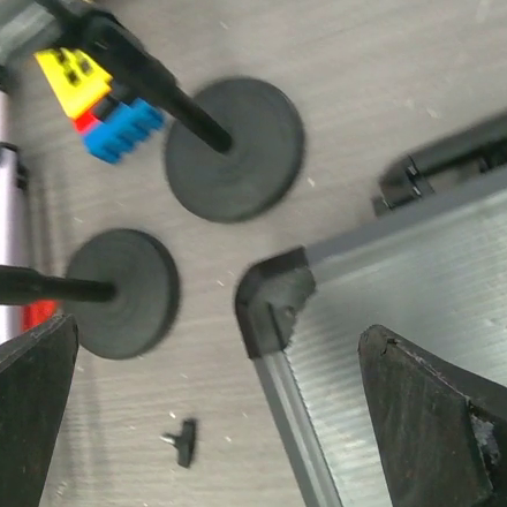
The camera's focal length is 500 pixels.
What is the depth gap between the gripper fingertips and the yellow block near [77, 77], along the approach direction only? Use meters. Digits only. 0.307
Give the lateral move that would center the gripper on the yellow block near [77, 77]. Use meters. left 0.120
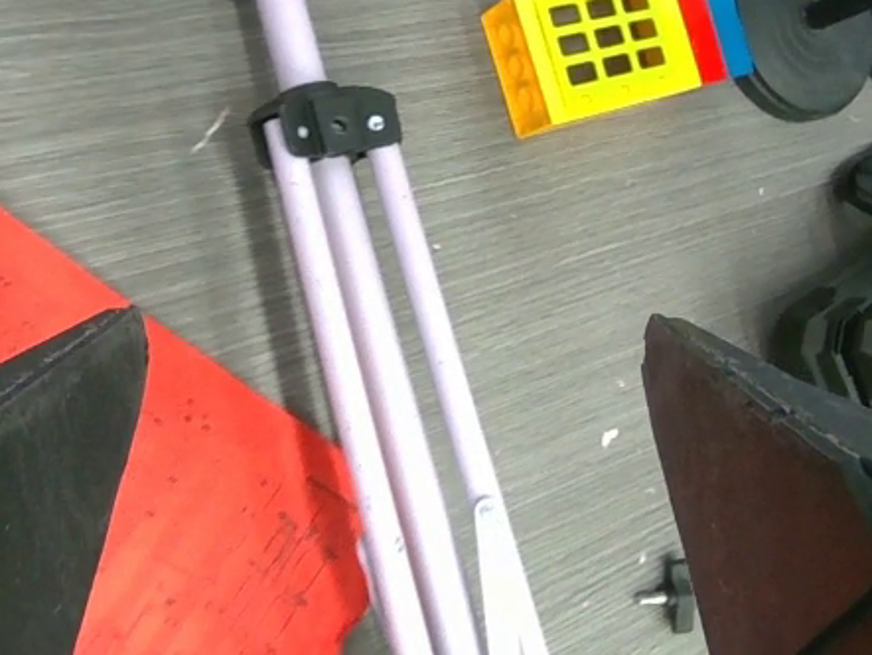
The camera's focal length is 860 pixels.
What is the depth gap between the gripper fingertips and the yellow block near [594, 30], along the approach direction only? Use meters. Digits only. 0.247
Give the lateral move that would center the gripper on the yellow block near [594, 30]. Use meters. right 0.093
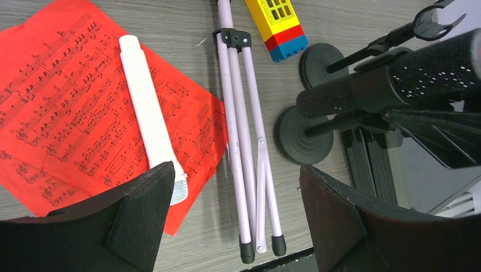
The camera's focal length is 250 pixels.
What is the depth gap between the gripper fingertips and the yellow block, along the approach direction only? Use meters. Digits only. 0.340
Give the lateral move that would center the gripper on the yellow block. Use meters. right 0.059
